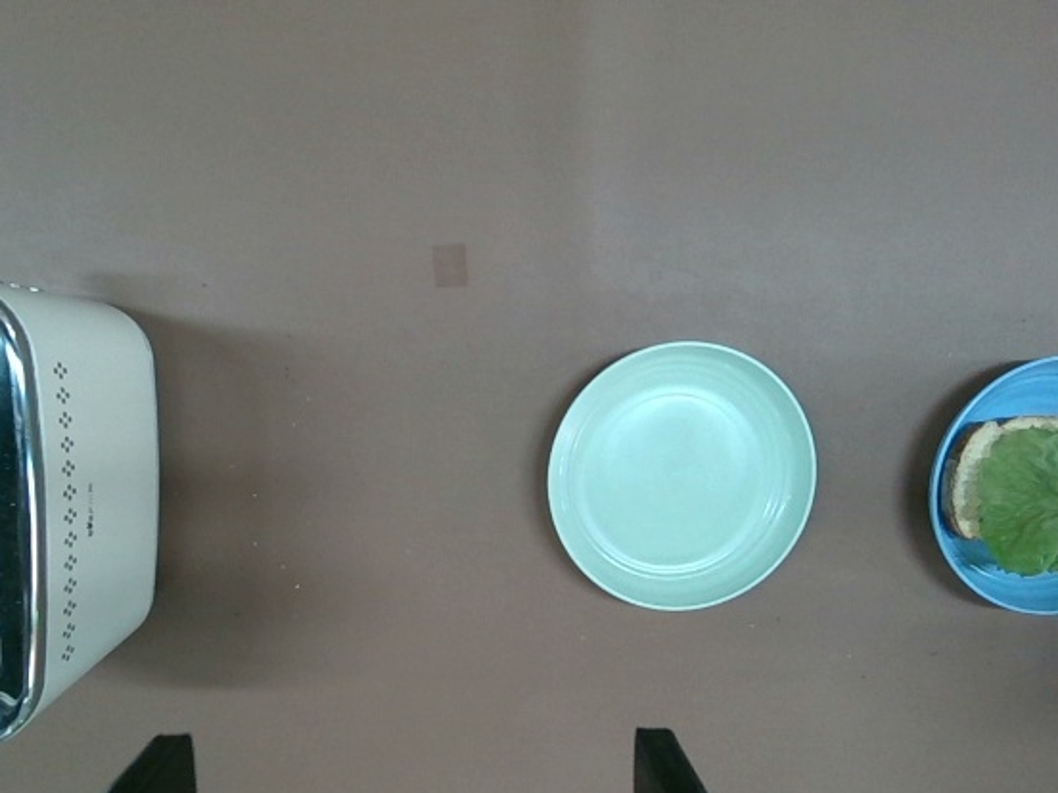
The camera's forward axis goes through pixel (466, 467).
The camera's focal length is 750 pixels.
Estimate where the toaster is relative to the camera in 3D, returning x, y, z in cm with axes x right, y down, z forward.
(-22.8, -1.8, 36.2)
